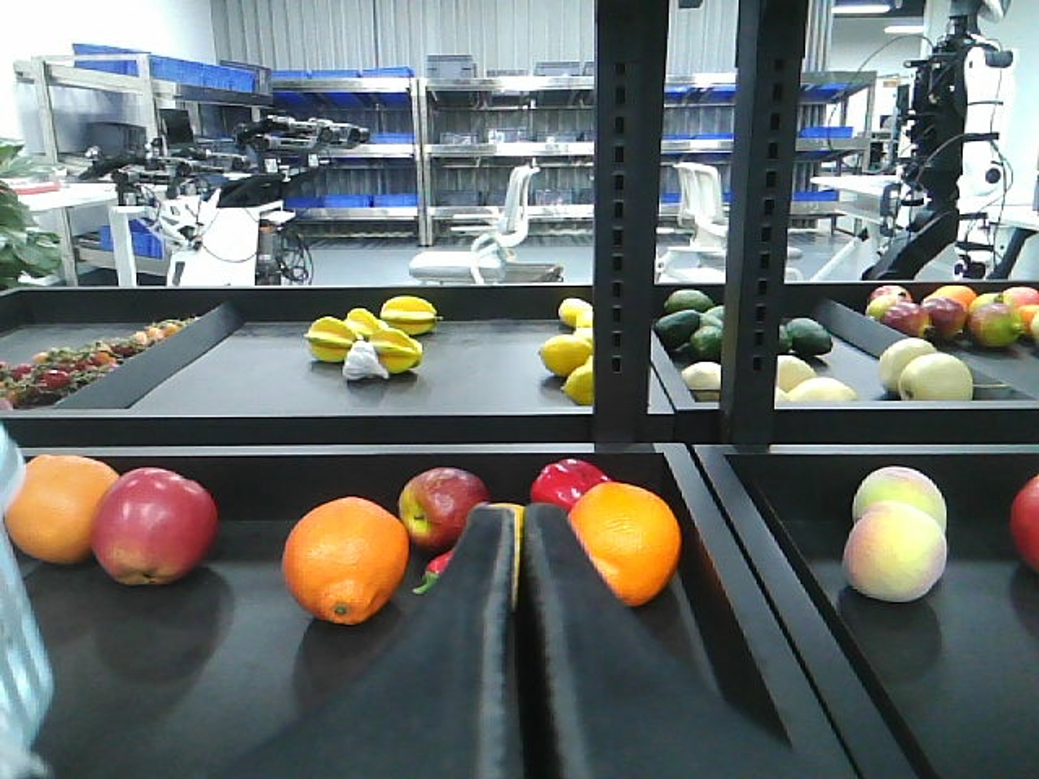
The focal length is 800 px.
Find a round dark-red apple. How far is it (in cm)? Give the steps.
Location: (153, 534)
Edge pixels: (154, 468), (154, 583)
Size in the image = 583 - 468 = 115 px
Real size: about 9.2 cm
Distance from the camera = focal length * real size / size in the image = 800 * 9.2 / 115 = 64.0 cm
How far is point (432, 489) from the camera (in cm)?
68.5
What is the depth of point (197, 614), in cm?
63.4
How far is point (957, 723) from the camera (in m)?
0.508
